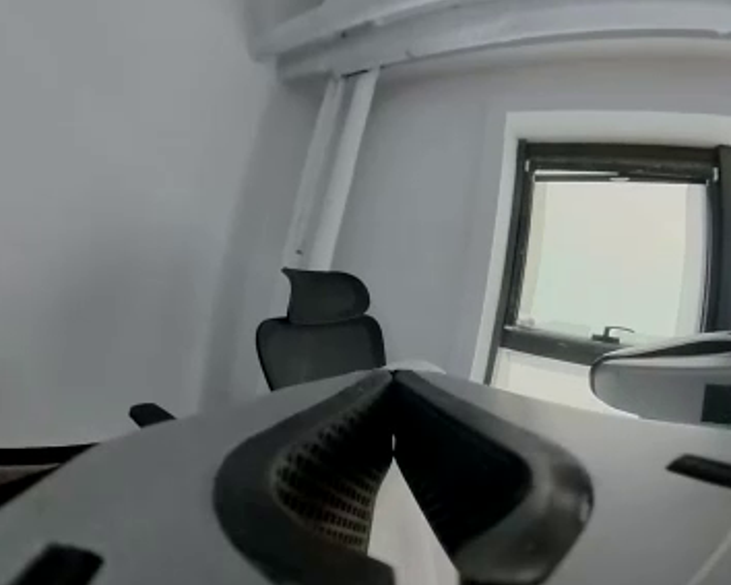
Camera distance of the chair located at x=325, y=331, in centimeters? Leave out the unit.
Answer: 95.2
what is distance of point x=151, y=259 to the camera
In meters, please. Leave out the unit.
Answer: 1.211
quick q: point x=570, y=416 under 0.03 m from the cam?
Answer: No
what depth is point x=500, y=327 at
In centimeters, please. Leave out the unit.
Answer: 133.7
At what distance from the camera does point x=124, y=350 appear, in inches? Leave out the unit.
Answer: 47.6
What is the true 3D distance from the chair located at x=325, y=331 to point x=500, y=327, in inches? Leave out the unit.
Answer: 32.0
